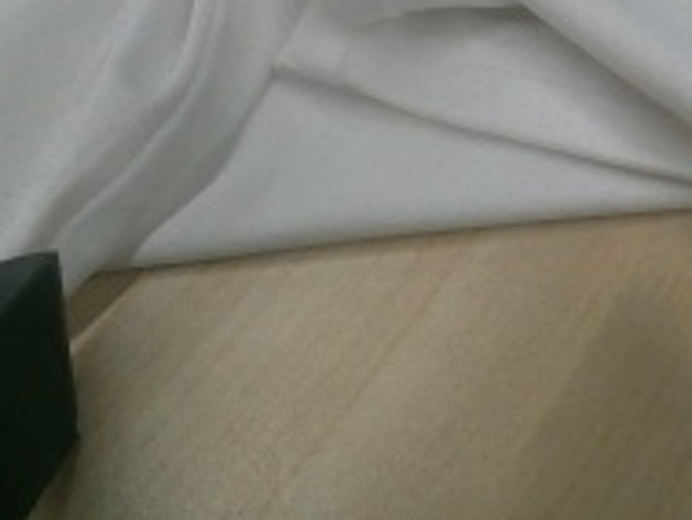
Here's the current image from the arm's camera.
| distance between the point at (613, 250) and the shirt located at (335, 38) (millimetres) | 51 |
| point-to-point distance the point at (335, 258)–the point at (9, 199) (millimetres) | 43 |
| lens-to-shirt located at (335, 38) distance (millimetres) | 119 |
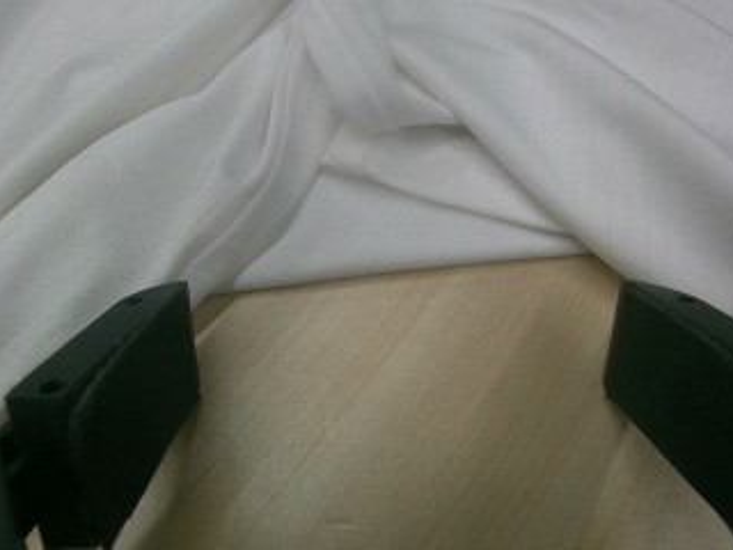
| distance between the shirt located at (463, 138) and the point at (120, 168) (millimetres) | 75 |
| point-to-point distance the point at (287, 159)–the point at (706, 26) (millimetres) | 106 |
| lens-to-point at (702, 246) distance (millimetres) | 95 |
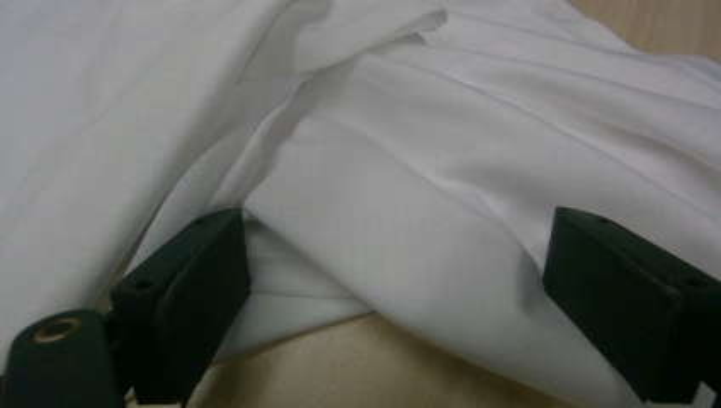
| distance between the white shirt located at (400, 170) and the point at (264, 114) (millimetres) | 42 |
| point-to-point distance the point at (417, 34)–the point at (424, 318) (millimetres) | 106 |
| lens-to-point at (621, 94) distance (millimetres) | 109 |
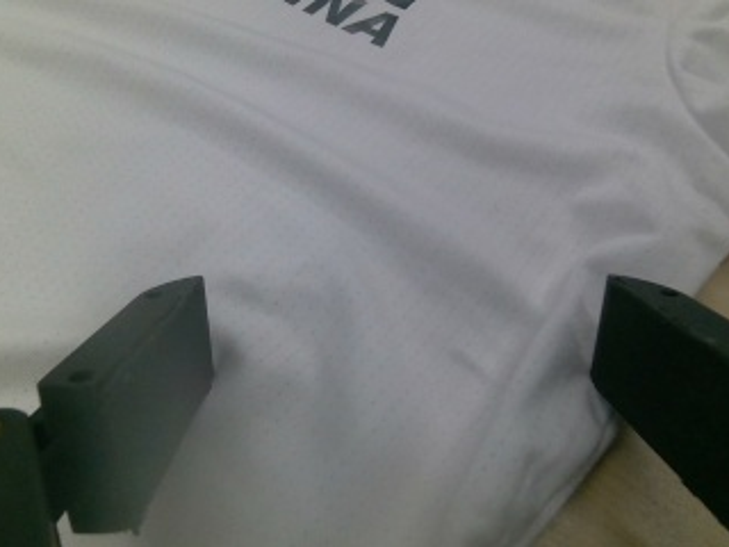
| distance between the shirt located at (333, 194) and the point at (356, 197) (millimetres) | 5 |
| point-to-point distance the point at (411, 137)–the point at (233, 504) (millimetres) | 95 |
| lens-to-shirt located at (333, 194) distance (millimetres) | 118 |
